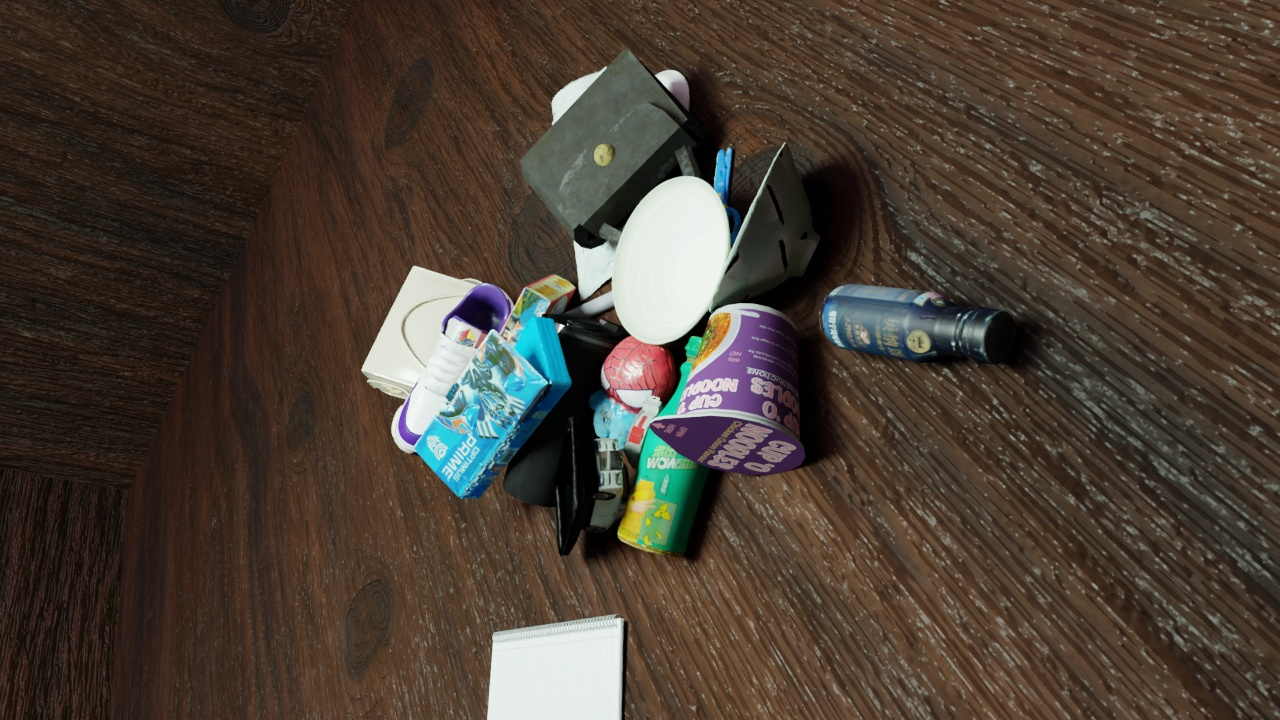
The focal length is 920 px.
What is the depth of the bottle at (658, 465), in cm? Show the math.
Edge pixels: (699, 337), (639, 549)
Physical size: about 21.4 cm
Apparent size = sqrt((699 - 639)^2 + (549 - 337)^2) = 220 px
Depth = focal length * physical size / apparent size = 920 * 21.4 / 220 = 89.5 cm
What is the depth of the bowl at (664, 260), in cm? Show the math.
Edge pixels: (703, 180), (635, 338)
Physical size: about 18.1 cm
Apparent size = sqrt((703 - 635)^2 + (338 - 180)^2) = 172 px
Depth = focal length * physical size / apparent size = 920 * 18.1 / 172 = 96.8 cm
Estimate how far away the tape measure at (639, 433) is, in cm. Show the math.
Edge pixels: (656, 396), (627, 460)
Physical size: about 7.1 cm
Apparent size = sqrt((656 - 627)^2 + (460 - 396)^2) = 70 px
Depth = focal length * physical size / apparent size = 920 * 7.1 / 70 = 93.3 cm
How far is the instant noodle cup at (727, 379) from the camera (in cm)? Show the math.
Edge pixels: (732, 303), (731, 472)
Physical size: about 15.1 cm
Apparent size = sqrt((732 - 731)^2 + (472 - 303)^2) = 169 px
Depth = focal length * physical size / apparent size = 920 * 15.1 / 169 = 82.2 cm
